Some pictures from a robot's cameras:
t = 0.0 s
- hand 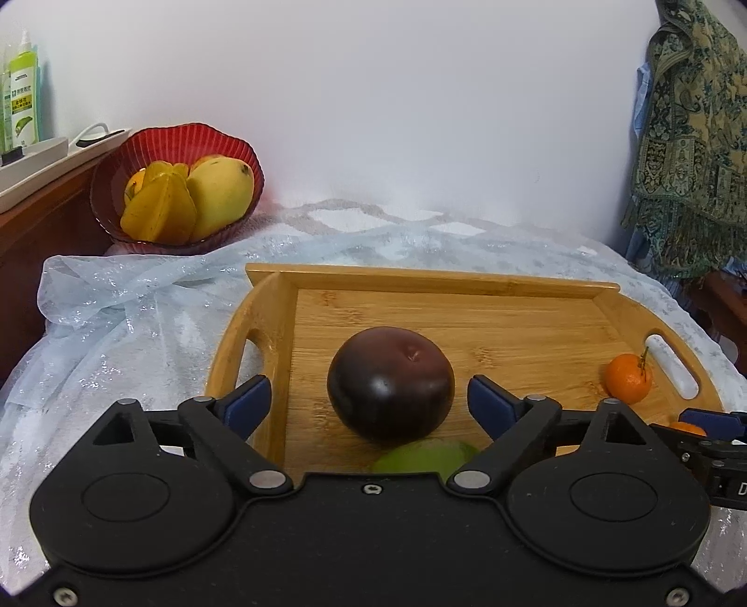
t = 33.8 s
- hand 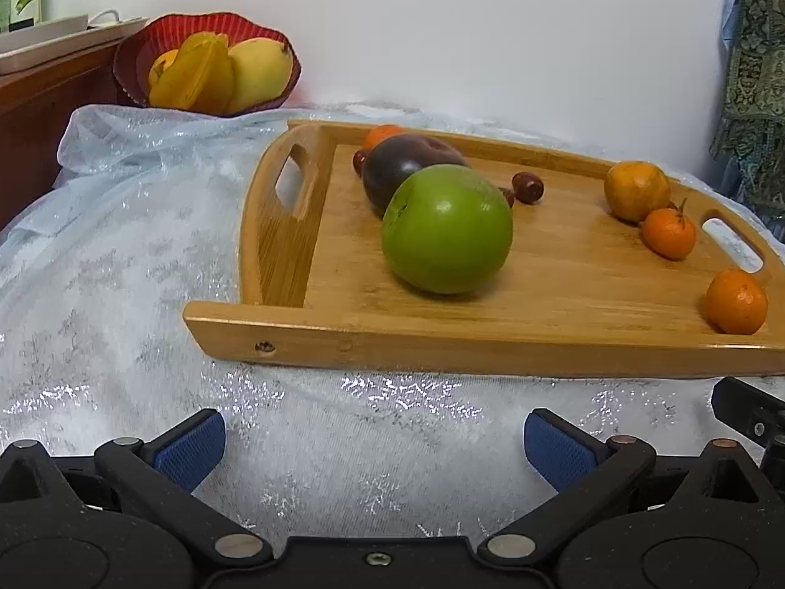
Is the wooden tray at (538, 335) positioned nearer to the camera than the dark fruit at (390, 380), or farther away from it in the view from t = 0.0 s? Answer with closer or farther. farther
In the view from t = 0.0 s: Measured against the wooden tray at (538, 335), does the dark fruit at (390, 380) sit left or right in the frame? left
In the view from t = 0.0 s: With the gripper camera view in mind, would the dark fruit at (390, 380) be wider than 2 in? yep
